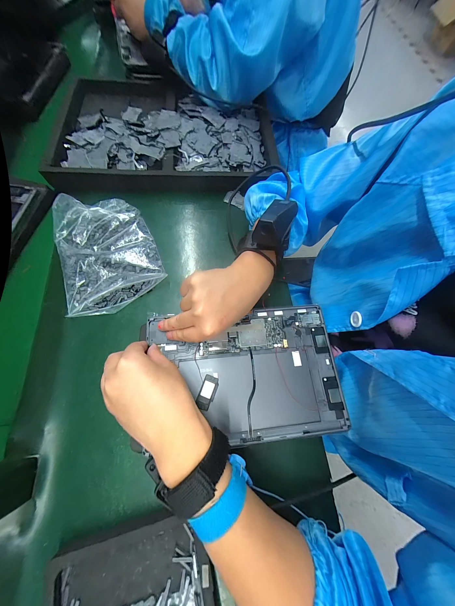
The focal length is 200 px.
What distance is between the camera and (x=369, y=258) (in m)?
0.244

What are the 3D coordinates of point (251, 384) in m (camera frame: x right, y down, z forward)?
(0.032, 0.108, 0.264)

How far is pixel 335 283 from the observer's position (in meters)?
0.293

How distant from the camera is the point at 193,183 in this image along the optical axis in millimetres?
377

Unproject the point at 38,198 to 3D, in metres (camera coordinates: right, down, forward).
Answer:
(-0.342, -0.189, 0.357)

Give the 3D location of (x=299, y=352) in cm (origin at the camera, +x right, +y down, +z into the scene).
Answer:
(10.3, 7.1, 28.2)

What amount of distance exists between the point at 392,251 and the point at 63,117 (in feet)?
1.983

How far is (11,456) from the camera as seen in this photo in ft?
0.760

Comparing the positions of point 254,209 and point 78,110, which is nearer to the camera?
point 254,209

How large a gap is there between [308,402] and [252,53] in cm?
56.2

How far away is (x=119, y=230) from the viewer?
341mm

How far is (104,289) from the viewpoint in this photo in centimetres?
30.8

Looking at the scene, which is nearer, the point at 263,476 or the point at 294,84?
the point at 263,476

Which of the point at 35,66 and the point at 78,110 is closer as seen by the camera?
the point at 78,110

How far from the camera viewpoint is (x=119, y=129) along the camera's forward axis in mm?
389

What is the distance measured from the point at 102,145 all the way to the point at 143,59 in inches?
8.70

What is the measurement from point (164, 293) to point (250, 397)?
206 millimetres

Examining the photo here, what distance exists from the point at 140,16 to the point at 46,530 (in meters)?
0.840

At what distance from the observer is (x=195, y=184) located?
1.246ft

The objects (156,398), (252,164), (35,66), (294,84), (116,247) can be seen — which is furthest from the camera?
(35,66)

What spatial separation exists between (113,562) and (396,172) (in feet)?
1.623

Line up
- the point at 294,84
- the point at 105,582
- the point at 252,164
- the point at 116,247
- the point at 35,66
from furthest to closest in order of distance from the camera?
the point at 35,66
the point at 294,84
the point at 252,164
the point at 116,247
the point at 105,582

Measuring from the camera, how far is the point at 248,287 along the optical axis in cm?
22.5
